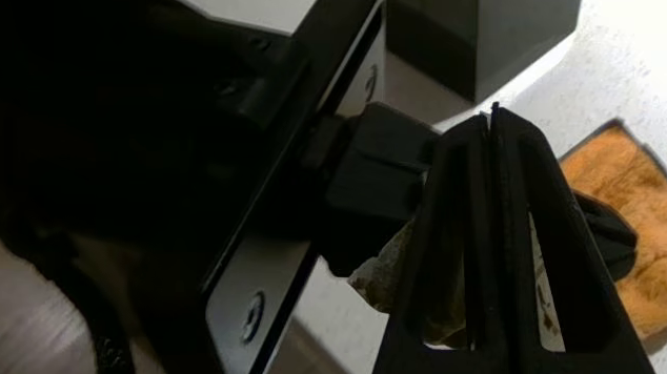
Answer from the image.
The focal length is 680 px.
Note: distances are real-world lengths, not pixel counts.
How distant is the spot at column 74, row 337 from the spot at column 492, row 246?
About 56.6 inches
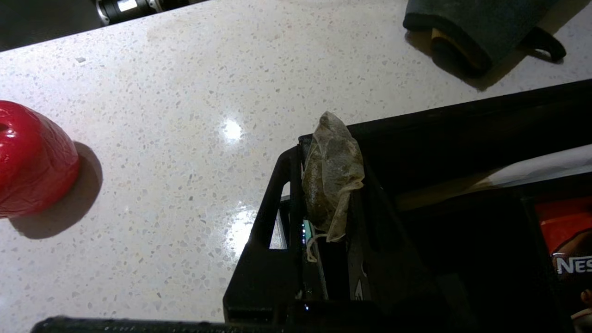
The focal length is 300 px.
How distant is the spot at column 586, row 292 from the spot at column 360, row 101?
About 6.9 inches
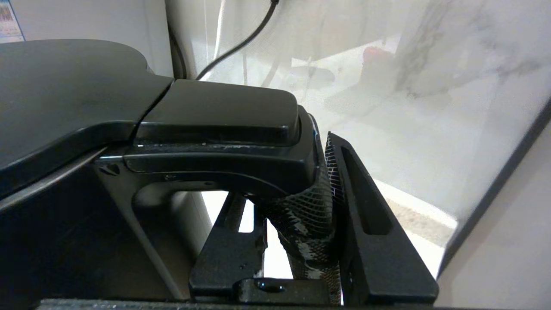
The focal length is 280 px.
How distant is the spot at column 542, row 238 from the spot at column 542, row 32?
About 8.4 inches
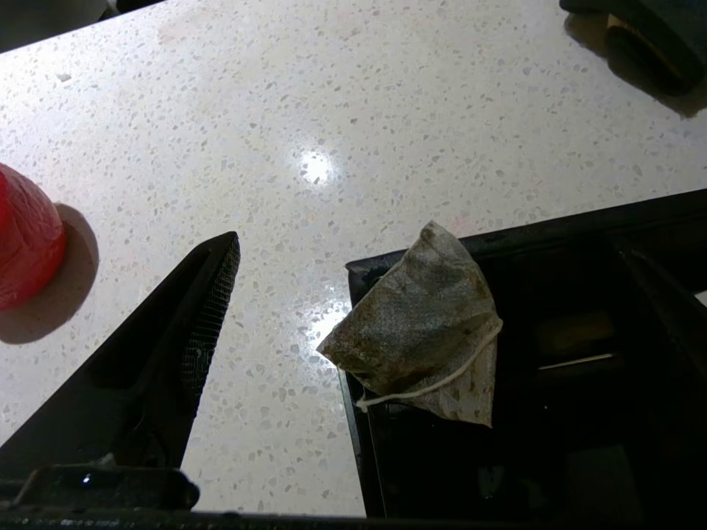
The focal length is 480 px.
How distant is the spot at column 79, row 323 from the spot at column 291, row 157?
About 5.6 inches
